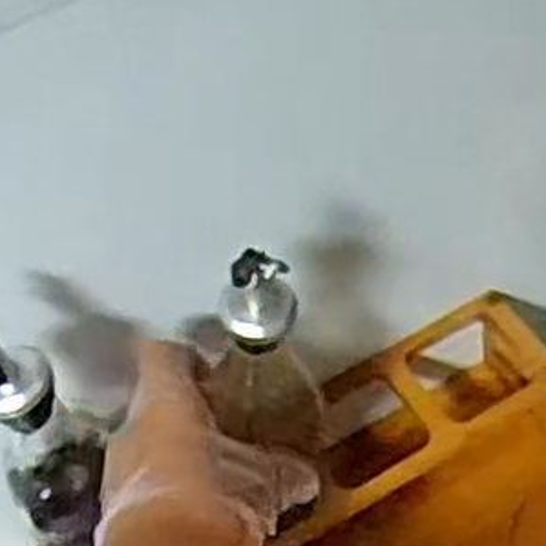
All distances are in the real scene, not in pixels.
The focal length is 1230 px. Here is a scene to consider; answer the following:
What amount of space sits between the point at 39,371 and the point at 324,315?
18.2 cm

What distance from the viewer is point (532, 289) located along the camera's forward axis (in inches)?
31.24

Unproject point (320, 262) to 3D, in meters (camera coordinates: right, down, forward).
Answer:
(0.026, -0.006, 0.665)

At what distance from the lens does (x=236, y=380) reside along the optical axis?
0.59 meters

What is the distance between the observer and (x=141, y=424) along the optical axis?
0.56 m

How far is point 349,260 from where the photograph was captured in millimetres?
674

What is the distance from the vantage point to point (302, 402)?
61.1 cm

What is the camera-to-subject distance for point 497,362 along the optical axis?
0.79 meters

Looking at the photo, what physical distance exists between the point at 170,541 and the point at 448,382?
0.42m

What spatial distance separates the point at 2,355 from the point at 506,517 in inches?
13.43

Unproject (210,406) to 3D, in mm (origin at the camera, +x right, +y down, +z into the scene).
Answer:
(-29, 63, 582)

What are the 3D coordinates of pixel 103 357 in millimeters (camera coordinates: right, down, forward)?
(-89, 44, 660)

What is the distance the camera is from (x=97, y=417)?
64.4cm

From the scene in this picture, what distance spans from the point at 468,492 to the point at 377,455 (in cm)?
8.1

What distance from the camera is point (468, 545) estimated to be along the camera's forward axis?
731 mm

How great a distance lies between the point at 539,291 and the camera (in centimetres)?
79.3
